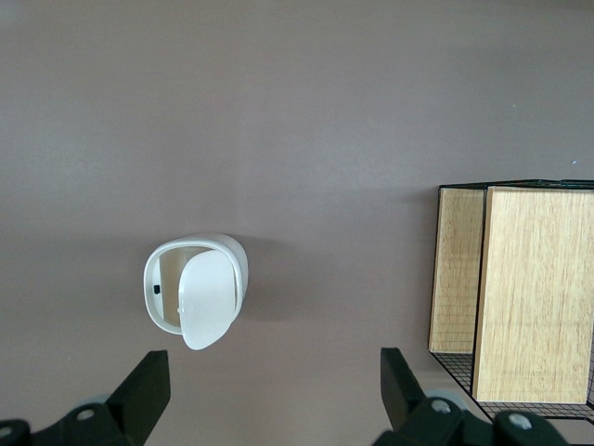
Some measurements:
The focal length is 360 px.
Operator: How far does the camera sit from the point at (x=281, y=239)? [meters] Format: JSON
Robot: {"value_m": 0.623}
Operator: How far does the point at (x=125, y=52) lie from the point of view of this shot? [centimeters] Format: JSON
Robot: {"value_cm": 59.2}
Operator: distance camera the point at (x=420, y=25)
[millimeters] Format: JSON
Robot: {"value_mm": 604}
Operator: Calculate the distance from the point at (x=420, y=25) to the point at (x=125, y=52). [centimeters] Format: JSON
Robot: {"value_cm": 50.0}
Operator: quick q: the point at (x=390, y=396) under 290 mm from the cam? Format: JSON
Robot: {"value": true}
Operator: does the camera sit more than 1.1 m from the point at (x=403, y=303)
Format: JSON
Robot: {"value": false}
